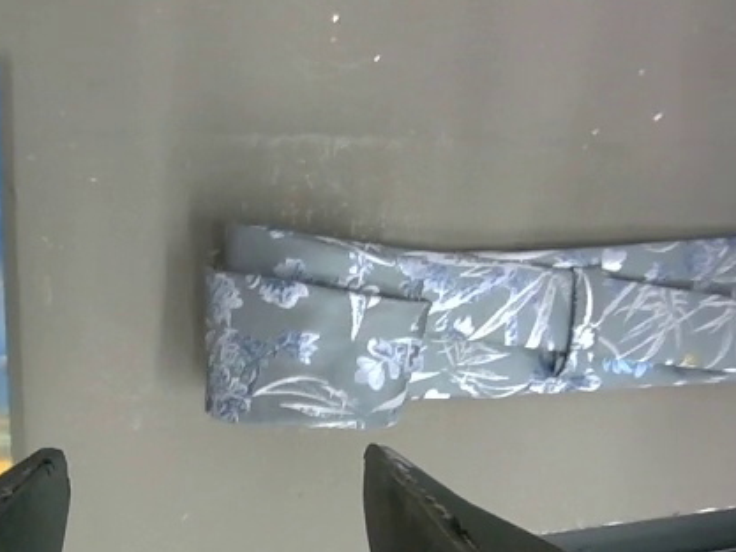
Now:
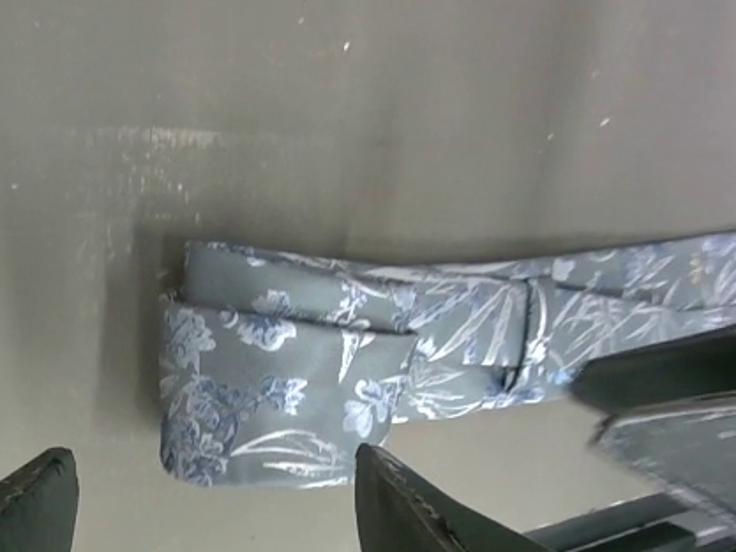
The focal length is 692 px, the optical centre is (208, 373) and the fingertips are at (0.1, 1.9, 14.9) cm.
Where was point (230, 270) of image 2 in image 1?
[256, 242]
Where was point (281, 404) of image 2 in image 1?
[296, 354]
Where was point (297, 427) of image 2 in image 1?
[310, 374]
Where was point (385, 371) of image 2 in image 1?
[395, 332]
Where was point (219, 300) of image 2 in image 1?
[248, 267]
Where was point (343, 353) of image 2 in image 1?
[352, 312]
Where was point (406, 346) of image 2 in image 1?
[415, 311]
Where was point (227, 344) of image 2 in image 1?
[251, 302]
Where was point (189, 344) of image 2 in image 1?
[223, 303]
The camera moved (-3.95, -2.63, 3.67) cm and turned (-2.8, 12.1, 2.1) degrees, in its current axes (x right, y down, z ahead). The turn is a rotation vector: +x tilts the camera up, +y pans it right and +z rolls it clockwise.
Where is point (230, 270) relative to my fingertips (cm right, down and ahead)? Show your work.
Match in image 1: (256, 242)
Lens distortion: small
Without the rotation = (256, 242) rotated by (2.8, -12.1, -2.1) degrees = (103, 206)
Disparity in x = 103 - 230 = -127 px
Pixels from centre = 103 - 208 = -105 px
Depth = (focal length · move right - pixels from centre · move ahead) / disparity = (692 · (-3.95) - (-105) · 3.67) / (-127) = (-2733.4 - (-385.35)) / (-127) = -2348.05 / (-127) = 18.5 cm
Right of the camera = (x - centre x) · depth / focal length = (230 - 208) · 18.5 / 692 = 0.6 cm
Down from the camera = (y - centre y) · depth / focal length = (270 - 373) · 18.5 / 692 = -2.8 cm
From the fingertips = (right, down, depth) - fingertips = (0.6, -2.8, 18.5) - (0.1, 1.9, 14.9) = (0.5, -4.7, 3.6) cm
If I closed now, would that point be between the fingertips? no
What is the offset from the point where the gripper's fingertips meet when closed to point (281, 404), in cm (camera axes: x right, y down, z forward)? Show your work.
Match in image 1: (296, 354)
Lens distortion: small
Without the rotation = (296, 354) rotated by (2.8, -12.1, -2.1) degrees = (148, 320)
Disparity in x = 148 - 281 = -133 px
Pixels from centre = 148 - 208 = -60 px
Depth = (focal length · move right - pixels from centre · move ahead) / disparity = (692 · (-3.95) - (-60) · 3.67) / (-133) = (-2733.4 - (-220.2)) / (-133) = -2513.2 / (-133) = 18.9 cm
Right of the camera = (x - centre x) · depth / focal length = (281 - 208) · 18.9 / 692 = 2.0 cm
Down from the camera = (y - centre y) · depth / focal length = (404 - 373) · 18.9 / 692 = 0.8 cm
From the fingertips = (right, down, depth) - fingertips = (2.0, 0.8, 18.9) - (0.1, 1.9, 14.9) = (1.9, -1.1, 4.0) cm
If I closed now, would that point be between the fingertips? no
